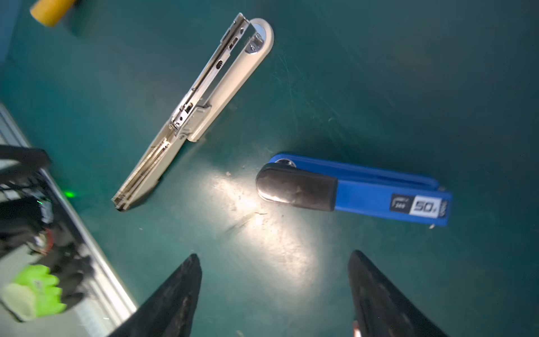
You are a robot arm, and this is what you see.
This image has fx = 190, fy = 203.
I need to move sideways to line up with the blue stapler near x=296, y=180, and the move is 2.0 cm right.
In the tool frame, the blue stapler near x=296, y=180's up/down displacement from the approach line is 0.9 cm up.
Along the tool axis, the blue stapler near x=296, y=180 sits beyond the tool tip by 5.5 cm.
